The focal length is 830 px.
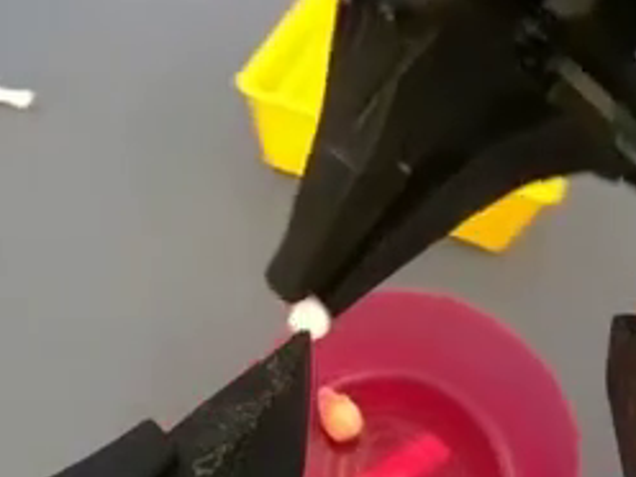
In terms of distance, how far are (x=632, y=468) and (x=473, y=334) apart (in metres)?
0.24

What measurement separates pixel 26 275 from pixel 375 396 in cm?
16.1

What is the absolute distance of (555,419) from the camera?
0.31m

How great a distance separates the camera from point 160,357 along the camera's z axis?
35.1 centimetres

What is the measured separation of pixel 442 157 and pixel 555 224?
0.837ft

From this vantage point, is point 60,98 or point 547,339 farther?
point 60,98

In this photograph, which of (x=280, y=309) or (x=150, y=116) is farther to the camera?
(x=150, y=116)

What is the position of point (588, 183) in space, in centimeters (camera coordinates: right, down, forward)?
(14.7, -3.0, 44.2)

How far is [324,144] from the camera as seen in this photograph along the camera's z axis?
19.3cm

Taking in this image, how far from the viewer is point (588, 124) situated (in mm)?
177

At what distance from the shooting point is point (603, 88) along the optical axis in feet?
0.57

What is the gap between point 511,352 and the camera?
32.2cm

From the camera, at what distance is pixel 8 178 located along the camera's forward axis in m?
0.40

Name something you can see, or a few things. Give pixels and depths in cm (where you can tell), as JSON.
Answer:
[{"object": "cream trinket", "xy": [342, 416], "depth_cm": 32.5}, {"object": "pink bowl", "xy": [437, 455], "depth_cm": 33.2}, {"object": "white trinket", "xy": [301, 321]}]

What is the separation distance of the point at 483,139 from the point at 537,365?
0.510 ft

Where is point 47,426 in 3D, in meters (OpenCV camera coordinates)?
(-0.104, 0.073, 0.328)

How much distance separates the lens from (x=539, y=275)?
1.308 ft

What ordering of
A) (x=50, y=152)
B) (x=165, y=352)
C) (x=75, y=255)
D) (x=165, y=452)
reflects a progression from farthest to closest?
1. (x=50, y=152)
2. (x=75, y=255)
3. (x=165, y=352)
4. (x=165, y=452)
